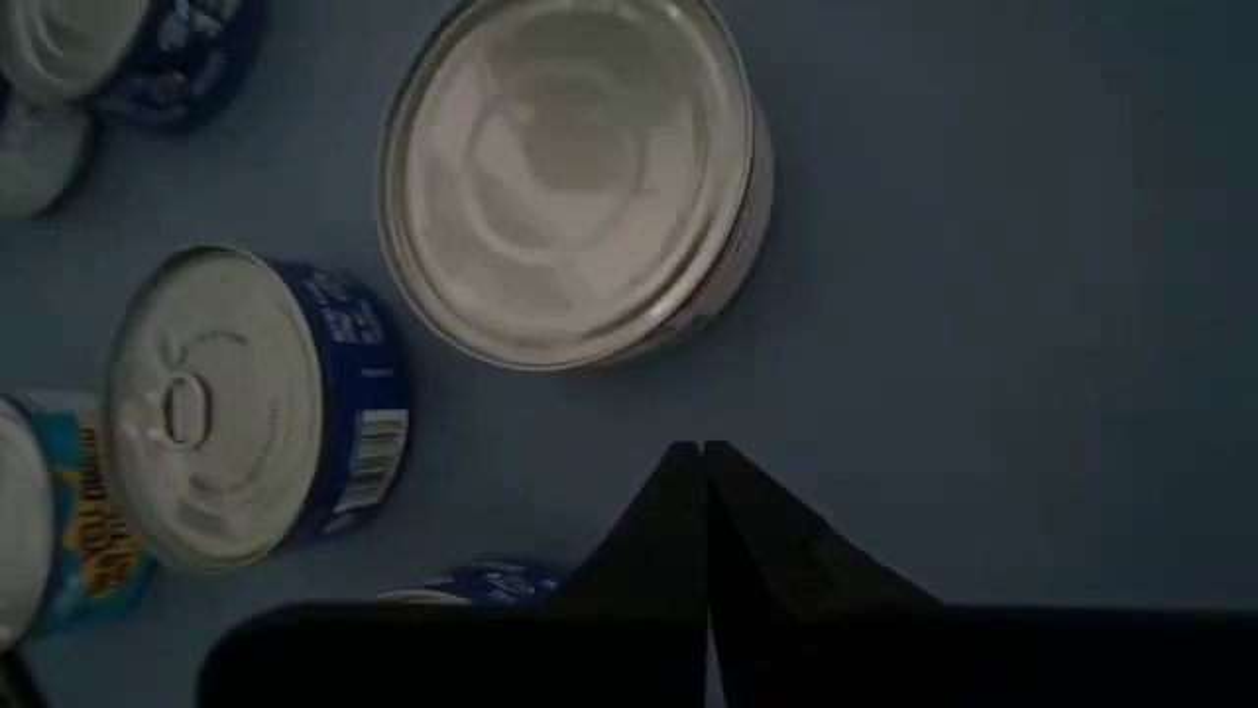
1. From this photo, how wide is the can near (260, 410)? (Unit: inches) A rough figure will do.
approximately 4in
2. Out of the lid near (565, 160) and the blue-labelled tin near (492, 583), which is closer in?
the lid
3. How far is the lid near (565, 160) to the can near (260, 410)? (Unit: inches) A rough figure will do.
approximately 4in
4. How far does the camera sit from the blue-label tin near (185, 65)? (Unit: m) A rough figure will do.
approximately 0.20m
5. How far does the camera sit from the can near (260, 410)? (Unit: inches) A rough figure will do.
approximately 6in
